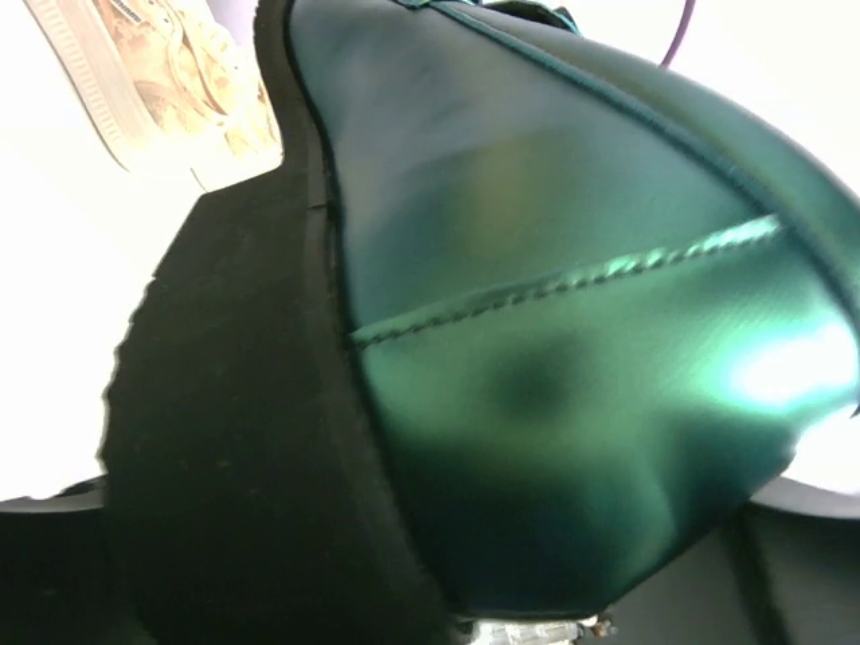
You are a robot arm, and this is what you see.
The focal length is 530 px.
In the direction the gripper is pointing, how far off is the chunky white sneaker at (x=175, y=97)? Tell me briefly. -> 329 millimeters.
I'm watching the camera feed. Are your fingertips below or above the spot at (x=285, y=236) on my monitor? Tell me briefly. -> In the camera image, the fingertips are below the spot at (x=285, y=236).
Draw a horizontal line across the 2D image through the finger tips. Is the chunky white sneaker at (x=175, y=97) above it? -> Yep.
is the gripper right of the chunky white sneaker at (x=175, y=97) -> yep
